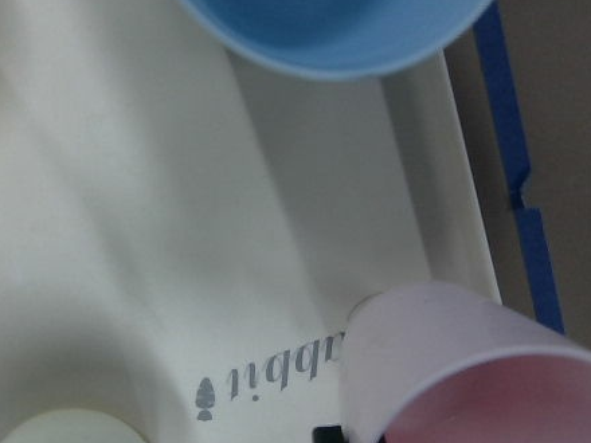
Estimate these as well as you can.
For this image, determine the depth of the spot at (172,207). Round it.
Estimated at 0.21 m.
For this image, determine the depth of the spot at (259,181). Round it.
Estimated at 0.21 m.
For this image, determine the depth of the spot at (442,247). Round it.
Estimated at 0.22 m.
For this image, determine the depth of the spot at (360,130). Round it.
Estimated at 0.21 m.
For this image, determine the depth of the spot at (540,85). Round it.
Estimated at 0.22 m.
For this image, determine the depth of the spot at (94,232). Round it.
Estimated at 0.21 m.
